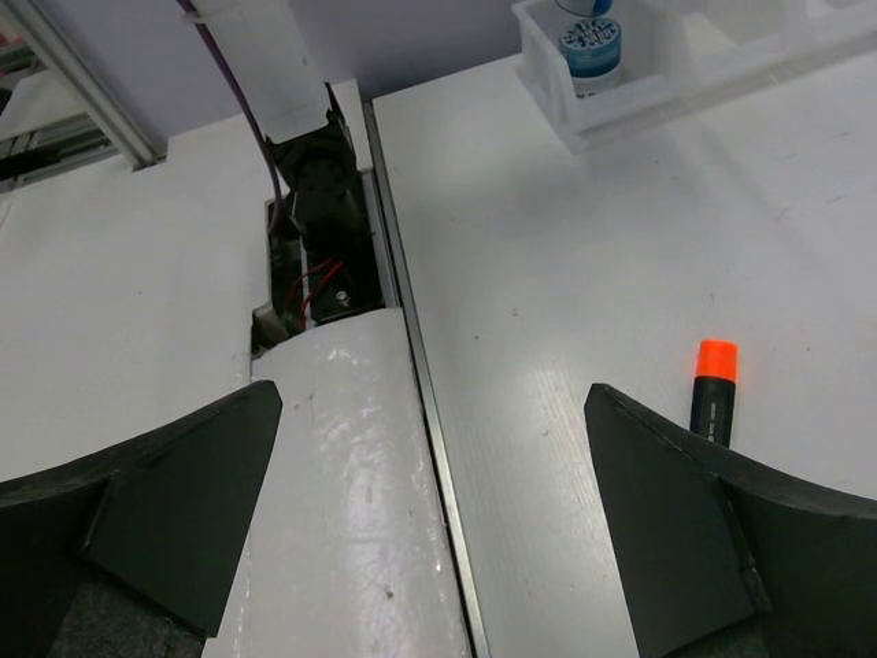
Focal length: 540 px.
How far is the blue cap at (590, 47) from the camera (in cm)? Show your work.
Physical span: about 5.8 cm
Endpoints: (561, 51), (620, 45)
Span in the image = sqrt((620 - 561)^2 + (51 - 45)^2) = 59 px
Distance from the camera = focal length * physical span / span in the image = 540 * 5.8 / 59 = 53.1 cm
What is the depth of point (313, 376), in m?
0.47
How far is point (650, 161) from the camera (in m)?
0.54
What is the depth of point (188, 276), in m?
0.58
